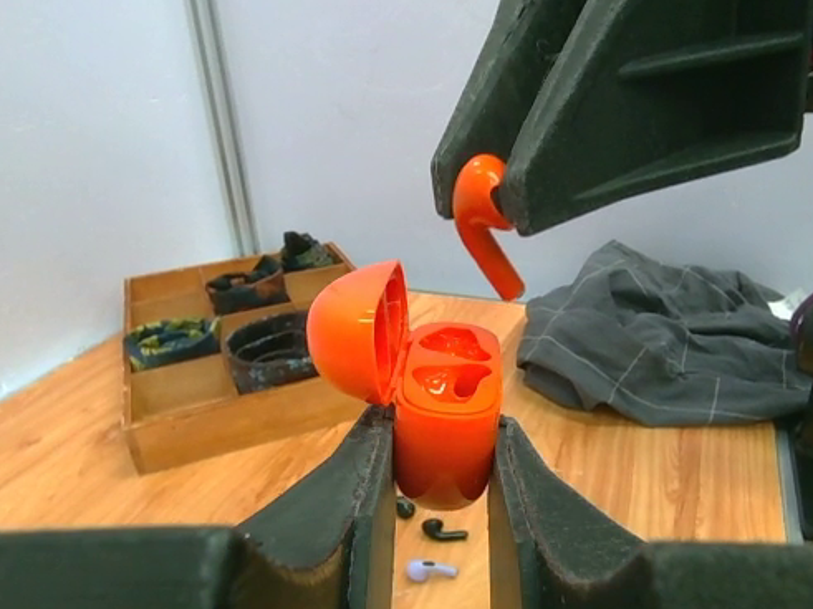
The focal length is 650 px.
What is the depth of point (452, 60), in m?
0.777
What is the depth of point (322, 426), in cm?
57.5
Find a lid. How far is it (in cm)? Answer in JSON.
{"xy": [358, 316], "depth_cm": 12.3}
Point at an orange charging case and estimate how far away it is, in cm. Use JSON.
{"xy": [439, 374], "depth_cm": 12.6}
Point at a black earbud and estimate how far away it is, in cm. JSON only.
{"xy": [431, 527], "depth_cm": 45.2}
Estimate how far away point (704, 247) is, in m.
0.771
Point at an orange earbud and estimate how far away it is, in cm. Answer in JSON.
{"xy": [476, 212], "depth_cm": 12.7}
